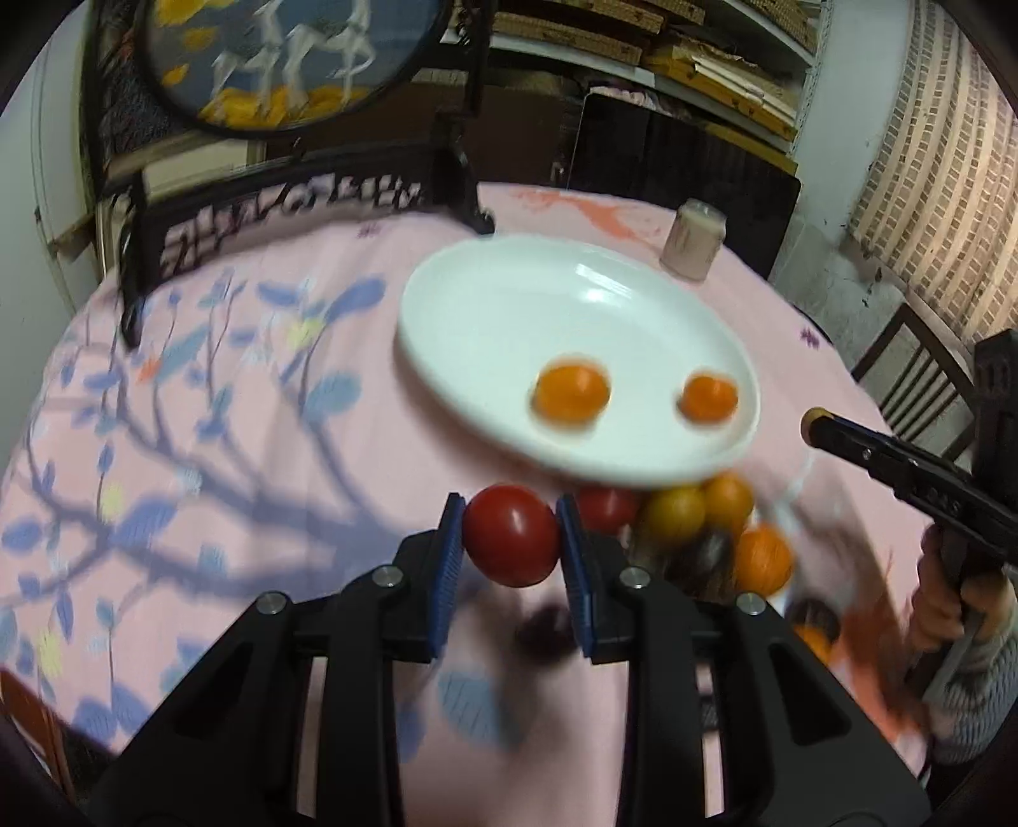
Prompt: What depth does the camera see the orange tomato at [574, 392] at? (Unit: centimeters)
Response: About 20.1 cm.

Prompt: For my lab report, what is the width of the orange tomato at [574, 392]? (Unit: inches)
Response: About 1.6 in.

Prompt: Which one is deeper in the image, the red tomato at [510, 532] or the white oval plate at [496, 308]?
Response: The white oval plate.

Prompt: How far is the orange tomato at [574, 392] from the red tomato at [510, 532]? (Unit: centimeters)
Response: About 11.0 cm.

